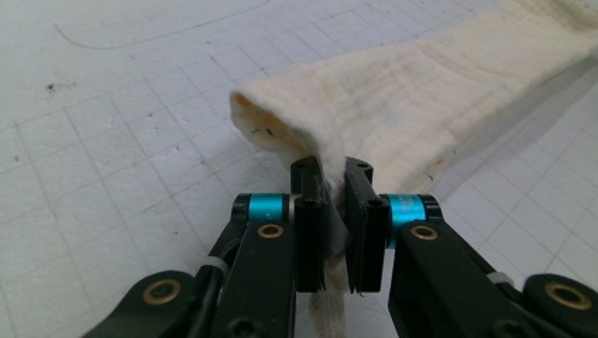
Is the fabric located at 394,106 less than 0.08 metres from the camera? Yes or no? no
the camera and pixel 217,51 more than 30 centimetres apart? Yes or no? no
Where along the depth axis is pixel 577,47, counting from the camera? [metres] It's 0.217 metres away.
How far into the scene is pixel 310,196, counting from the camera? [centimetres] About 8.2 centimetres from the camera.
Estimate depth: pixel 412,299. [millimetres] Roughly 70 millimetres.
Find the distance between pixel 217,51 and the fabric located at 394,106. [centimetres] My estimate is 10.9 centimetres.
